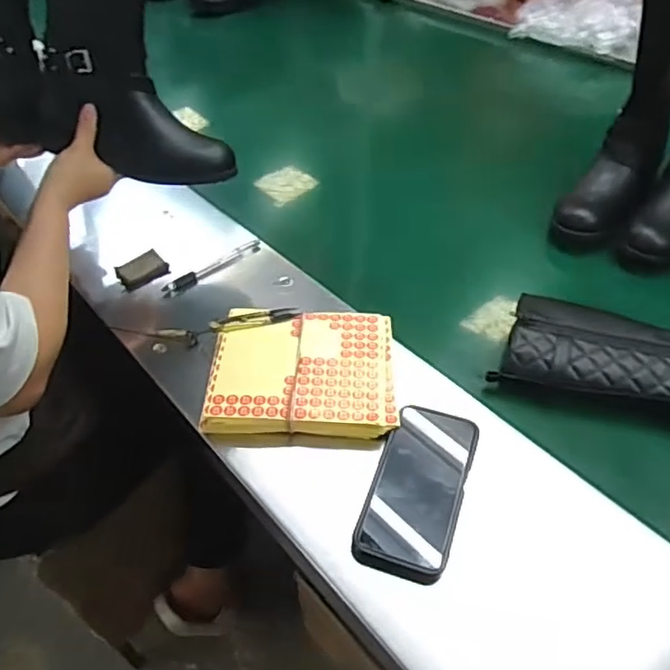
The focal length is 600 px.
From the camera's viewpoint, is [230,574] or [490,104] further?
[490,104]

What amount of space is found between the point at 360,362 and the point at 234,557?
70.7 cm

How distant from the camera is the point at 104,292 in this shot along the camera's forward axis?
2.640 ft

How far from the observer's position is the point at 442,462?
550mm

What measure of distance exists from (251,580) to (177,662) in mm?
208

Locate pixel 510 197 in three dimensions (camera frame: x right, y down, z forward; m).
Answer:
(0.414, -0.323, 1.489)

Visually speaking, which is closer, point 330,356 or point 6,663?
point 330,356

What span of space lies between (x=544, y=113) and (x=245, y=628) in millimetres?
1279

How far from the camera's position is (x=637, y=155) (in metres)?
0.808

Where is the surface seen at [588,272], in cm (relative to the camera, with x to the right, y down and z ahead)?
(33.3, -8.0, 83.1)

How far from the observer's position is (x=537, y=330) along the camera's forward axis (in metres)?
0.662

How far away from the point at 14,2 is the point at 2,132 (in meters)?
0.155

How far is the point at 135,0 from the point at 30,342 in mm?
423

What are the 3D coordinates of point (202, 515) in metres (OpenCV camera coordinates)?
(-0.260, 0.353, 1.127)

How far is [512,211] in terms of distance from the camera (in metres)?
1.470

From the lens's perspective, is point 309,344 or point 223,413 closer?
point 223,413

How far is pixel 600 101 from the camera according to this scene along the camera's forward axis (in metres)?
1.299

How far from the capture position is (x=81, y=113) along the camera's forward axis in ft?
2.338

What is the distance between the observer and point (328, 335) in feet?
2.158

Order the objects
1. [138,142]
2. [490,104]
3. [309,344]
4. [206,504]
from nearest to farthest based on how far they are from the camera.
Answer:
1. [309,344]
2. [138,142]
3. [206,504]
4. [490,104]

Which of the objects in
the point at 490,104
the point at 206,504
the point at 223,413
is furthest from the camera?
the point at 490,104

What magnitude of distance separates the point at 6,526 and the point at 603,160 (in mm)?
908

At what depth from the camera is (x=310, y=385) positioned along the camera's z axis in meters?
0.606
